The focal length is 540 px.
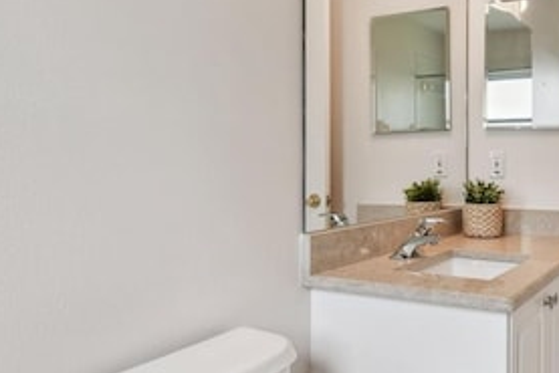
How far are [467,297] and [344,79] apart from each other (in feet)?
2.57

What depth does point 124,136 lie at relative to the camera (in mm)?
1136

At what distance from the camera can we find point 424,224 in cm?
191

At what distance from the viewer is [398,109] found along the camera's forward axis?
6.52ft

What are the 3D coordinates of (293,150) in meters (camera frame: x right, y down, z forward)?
(0.05, -0.10, 1.52)

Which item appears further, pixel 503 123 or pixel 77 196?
pixel 503 123

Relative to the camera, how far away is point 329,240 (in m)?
1.63

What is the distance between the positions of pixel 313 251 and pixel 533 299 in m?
0.63

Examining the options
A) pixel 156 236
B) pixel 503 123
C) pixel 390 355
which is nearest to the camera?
pixel 156 236

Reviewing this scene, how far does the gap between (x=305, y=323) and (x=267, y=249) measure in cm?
28

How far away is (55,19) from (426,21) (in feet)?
4.95

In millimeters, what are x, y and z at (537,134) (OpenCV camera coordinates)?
(1131, -228, 2189)

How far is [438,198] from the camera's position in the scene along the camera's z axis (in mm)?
2211

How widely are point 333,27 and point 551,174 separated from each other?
121 cm

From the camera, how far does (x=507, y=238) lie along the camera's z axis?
2132 millimetres

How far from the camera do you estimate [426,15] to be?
2.12m

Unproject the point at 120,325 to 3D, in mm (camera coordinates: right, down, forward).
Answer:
(-274, 256, 1145)

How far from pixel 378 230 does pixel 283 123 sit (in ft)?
1.88

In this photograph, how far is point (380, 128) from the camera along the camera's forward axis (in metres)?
1.89

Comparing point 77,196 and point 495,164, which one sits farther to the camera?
point 495,164

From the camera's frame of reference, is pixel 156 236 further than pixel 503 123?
No

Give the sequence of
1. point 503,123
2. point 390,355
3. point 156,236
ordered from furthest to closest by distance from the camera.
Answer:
1. point 503,123
2. point 390,355
3. point 156,236

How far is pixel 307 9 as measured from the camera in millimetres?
1527
